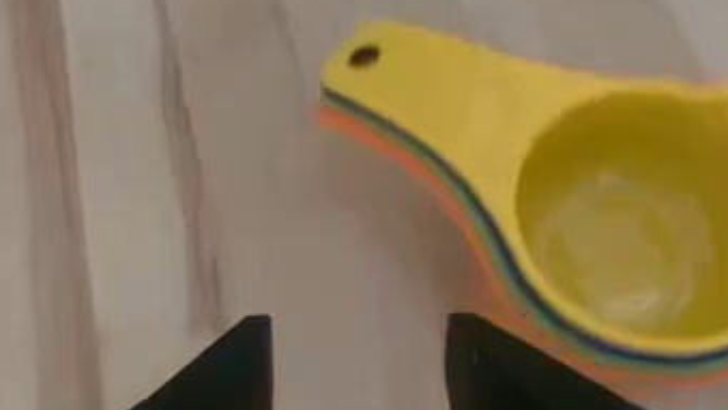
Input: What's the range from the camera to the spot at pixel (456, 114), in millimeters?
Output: Somewhere near 190 millimeters.
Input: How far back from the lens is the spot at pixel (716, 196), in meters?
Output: Its depth is about 0.188 meters.
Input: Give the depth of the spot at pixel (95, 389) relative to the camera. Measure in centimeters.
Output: Roughly 23.0 centimeters from the viewpoint.
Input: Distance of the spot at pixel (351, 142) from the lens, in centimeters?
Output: I'd say 26.0 centimeters.
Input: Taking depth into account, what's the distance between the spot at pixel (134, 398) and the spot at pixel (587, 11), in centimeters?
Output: Close to 21.8 centimeters.
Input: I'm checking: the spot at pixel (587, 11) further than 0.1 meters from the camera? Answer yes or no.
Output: Yes
